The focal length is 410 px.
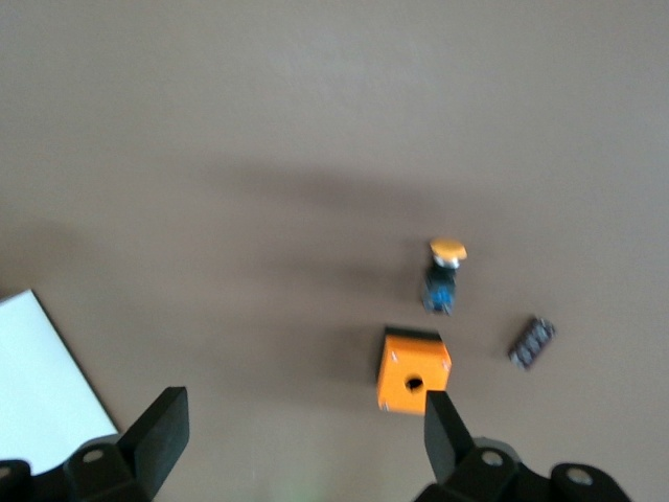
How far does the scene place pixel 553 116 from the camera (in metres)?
0.43

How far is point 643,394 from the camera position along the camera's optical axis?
53.1cm

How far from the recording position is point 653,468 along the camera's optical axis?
56.9 cm

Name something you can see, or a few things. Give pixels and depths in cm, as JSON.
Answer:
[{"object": "orange box", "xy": [414, 372], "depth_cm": 46.0}]

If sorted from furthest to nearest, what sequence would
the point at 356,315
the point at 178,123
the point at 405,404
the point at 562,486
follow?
the point at 356,315, the point at 405,404, the point at 178,123, the point at 562,486

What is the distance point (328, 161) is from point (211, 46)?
0.17 meters

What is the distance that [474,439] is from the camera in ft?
0.39

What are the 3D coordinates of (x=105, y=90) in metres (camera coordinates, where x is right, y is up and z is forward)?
(-0.251, 0.175, 0.433)

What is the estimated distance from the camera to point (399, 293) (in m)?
0.50

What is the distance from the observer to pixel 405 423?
558mm

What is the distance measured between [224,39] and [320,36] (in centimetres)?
9.9

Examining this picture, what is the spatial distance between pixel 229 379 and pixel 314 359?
120 millimetres

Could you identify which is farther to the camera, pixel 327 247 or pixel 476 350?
pixel 476 350

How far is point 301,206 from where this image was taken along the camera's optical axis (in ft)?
1.53

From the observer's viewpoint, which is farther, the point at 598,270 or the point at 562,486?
the point at 598,270

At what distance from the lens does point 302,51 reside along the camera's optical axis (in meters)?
0.41

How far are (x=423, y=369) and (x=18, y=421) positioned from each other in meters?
0.46

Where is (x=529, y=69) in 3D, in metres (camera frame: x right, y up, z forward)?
(0.197, 0.188, 0.412)
